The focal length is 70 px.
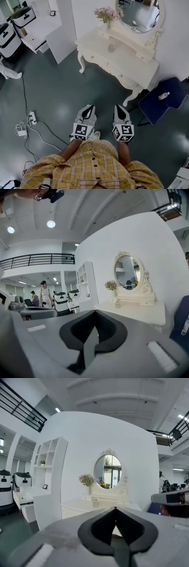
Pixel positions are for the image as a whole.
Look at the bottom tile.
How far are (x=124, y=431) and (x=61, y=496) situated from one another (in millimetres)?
1810

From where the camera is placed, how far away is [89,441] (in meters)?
1.27

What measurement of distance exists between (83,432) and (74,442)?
293 mm

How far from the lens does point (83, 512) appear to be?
647 millimetres

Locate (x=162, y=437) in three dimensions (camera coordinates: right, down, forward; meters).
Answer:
(2.943, -1.656, 1.709)

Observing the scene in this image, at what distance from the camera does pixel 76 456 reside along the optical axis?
1332mm

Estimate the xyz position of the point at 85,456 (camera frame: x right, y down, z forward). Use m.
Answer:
(-0.167, -0.298, 1.240)

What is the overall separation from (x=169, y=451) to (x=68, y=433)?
3663 mm

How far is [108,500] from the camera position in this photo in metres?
0.91

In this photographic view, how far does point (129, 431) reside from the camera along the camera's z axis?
98.4cm

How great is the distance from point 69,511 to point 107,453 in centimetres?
96.2

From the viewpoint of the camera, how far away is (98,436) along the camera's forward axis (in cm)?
120.3

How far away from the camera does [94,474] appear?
3.602ft

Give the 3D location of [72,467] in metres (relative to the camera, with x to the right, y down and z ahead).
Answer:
(-0.441, -0.093, 1.331)

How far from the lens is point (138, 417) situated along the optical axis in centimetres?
268.7

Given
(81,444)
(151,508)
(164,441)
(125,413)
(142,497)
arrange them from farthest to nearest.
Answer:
1. (125,413)
2. (164,441)
3. (81,444)
4. (142,497)
5. (151,508)

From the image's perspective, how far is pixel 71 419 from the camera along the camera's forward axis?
1658 mm

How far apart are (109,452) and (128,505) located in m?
0.84

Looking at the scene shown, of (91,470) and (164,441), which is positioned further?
(164,441)

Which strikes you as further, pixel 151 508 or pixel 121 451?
pixel 121 451

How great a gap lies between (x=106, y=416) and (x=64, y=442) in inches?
43.53

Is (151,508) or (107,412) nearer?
(151,508)

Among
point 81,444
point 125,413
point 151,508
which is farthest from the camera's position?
point 125,413
